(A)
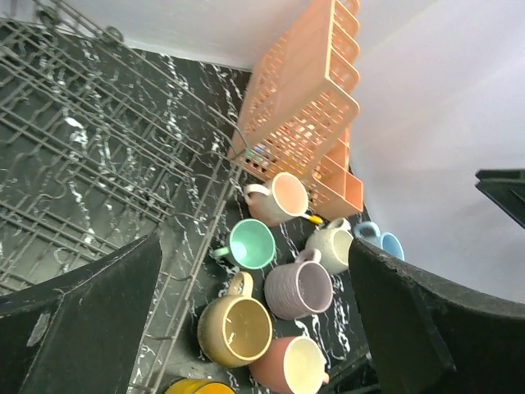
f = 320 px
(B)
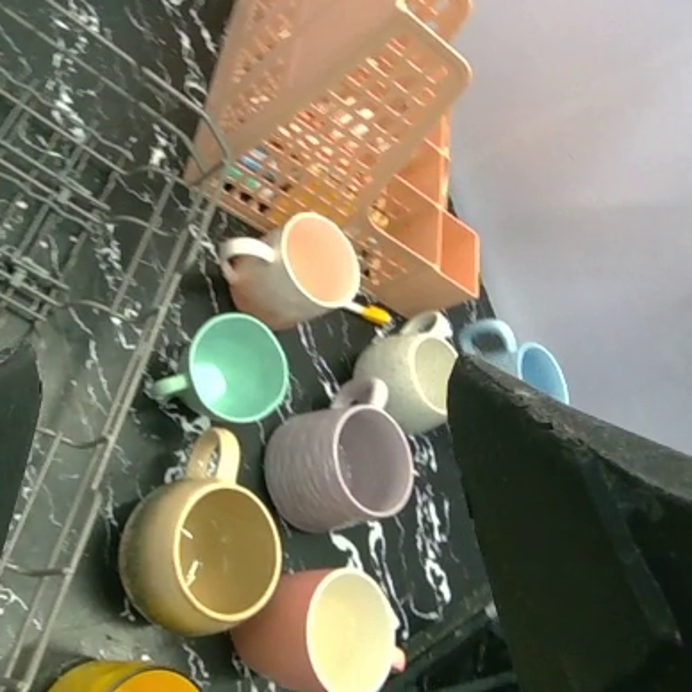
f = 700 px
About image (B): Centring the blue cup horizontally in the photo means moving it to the left.
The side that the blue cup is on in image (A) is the right.
